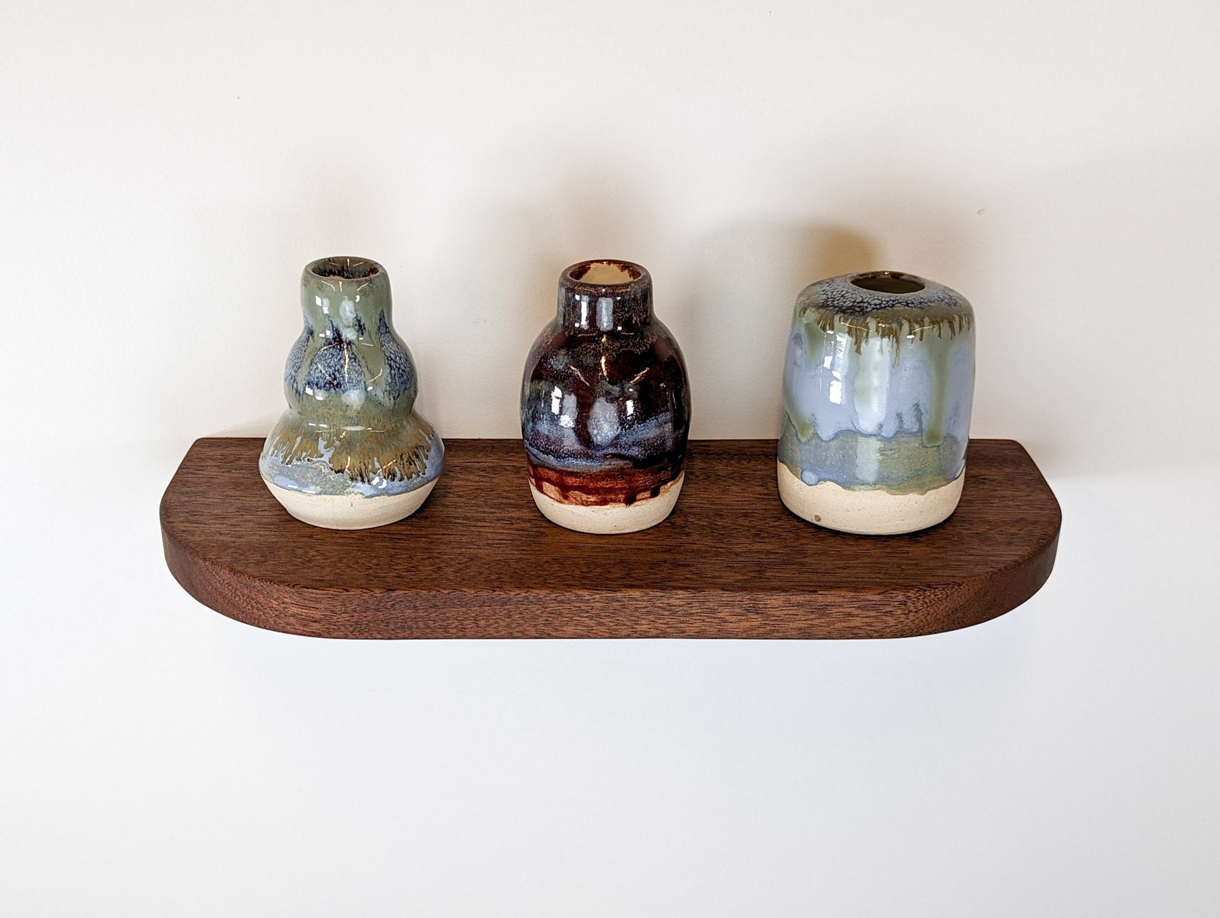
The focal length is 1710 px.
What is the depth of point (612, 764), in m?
0.789
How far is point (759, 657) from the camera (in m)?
0.768
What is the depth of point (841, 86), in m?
0.649
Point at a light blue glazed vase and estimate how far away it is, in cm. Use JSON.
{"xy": [349, 407], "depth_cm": 62.6}
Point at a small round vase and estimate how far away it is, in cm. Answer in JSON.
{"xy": [604, 403], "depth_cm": 61.2}
